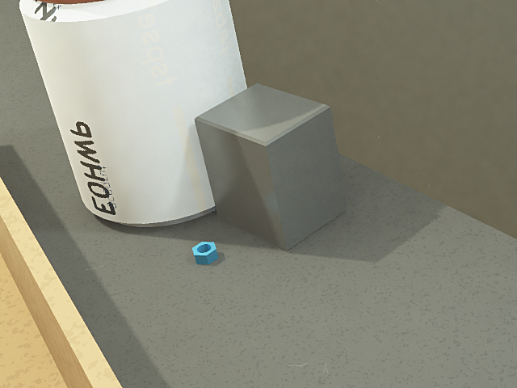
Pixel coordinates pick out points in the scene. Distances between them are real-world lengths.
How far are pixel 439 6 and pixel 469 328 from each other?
0.329 meters

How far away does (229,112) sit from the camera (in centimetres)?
41.6

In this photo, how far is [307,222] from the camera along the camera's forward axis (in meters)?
0.417

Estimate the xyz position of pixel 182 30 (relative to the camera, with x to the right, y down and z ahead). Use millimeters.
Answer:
(-31, -67, 404)

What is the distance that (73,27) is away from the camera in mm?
396

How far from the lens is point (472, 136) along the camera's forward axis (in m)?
0.664

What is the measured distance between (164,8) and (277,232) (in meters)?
0.102

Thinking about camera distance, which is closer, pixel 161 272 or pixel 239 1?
pixel 161 272

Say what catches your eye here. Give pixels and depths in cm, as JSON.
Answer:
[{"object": "nut", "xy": [205, 253], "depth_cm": 41.6}]

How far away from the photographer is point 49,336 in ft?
1.115

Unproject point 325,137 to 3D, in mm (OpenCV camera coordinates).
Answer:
(28, -24, 409)

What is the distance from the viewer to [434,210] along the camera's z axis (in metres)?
0.421

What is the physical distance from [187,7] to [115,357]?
0.469ft

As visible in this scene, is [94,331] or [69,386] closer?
[69,386]

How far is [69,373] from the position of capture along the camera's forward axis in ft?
1.028

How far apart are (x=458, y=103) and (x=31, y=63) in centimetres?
28.4

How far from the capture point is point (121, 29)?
39.4 cm

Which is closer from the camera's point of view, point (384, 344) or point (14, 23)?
point (384, 344)
